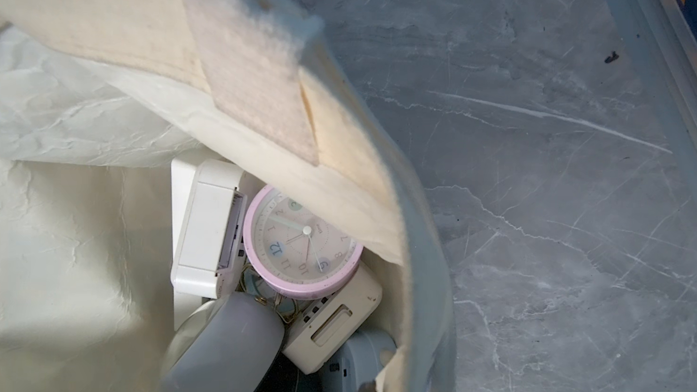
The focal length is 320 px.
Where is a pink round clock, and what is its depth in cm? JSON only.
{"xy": [303, 254], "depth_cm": 22.3}
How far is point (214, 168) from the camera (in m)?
0.217
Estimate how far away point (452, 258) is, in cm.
31.9
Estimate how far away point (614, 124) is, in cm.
30.0
